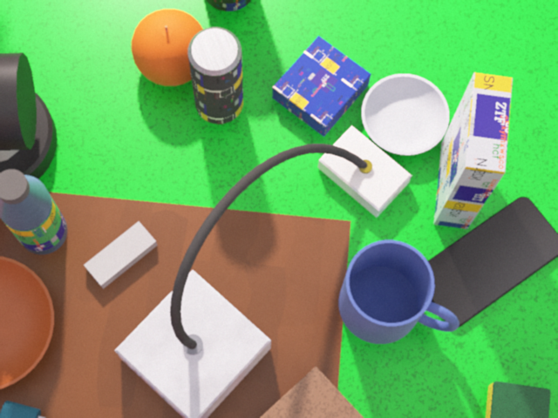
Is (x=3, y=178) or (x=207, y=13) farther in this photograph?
(x=207, y=13)

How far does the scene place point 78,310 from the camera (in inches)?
42.68

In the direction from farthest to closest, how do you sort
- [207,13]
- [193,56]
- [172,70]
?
1. [207,13]
2. [172,70]
3. [193,56]

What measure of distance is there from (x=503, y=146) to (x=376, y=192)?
0.603ft

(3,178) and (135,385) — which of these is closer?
(3,178)

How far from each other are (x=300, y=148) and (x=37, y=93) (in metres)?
0.306

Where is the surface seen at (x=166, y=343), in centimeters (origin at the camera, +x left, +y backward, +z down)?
(11.1, -102.6, 13.2)

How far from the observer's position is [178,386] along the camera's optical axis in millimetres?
1014

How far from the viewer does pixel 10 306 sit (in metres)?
1.080

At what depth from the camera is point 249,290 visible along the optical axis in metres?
1.094

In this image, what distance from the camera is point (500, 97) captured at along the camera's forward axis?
3.176ft

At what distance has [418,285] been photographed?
1066 millimetres

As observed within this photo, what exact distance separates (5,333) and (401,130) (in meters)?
0.472

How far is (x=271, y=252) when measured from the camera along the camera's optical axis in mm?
1107

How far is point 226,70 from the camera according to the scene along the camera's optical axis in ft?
3.366

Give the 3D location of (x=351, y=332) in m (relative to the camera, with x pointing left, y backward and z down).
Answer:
(-0.075, -1.081, 0.127)

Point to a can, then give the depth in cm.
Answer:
[216, 75], 102.6 cm

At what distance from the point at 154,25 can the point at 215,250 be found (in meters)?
0.245

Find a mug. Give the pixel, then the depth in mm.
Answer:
[390, 293], 1092 mm
